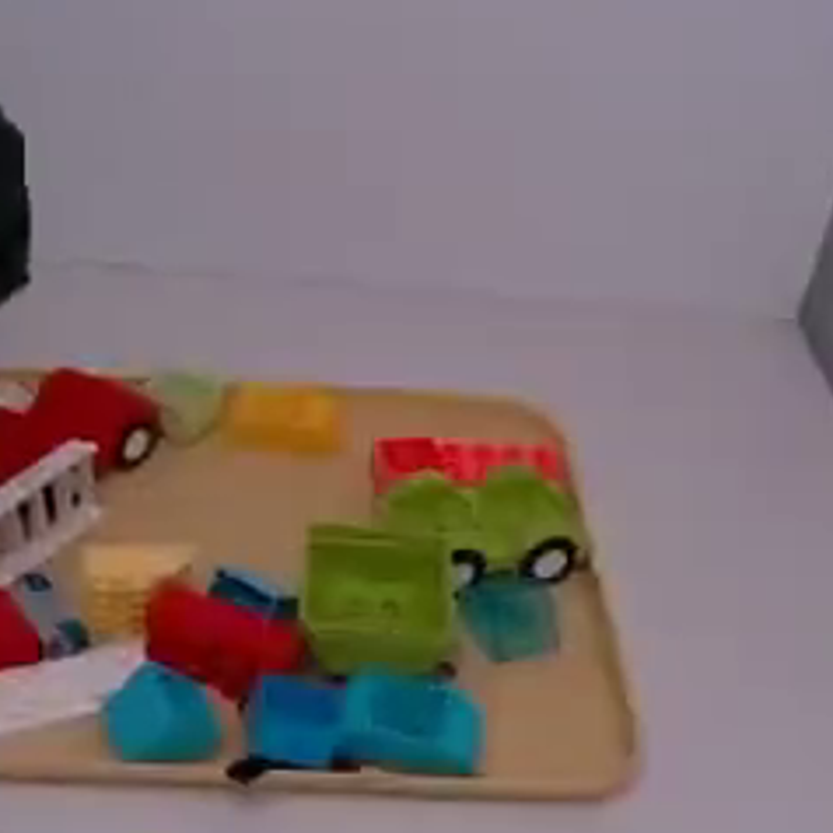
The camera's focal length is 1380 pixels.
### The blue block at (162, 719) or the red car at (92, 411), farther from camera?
the red car

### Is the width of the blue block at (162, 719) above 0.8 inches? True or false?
true

